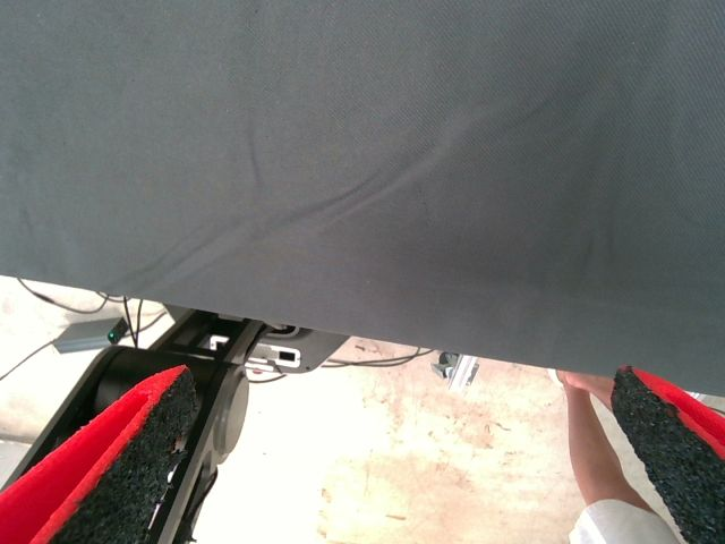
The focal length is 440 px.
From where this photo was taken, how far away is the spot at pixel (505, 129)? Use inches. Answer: Roughly 7.2 in from the viewpoint.
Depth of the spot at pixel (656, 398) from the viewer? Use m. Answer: Maybe 0.081 m.
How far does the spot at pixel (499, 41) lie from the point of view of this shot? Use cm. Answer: Depth: 16.6 cm.
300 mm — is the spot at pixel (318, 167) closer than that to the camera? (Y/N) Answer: Y
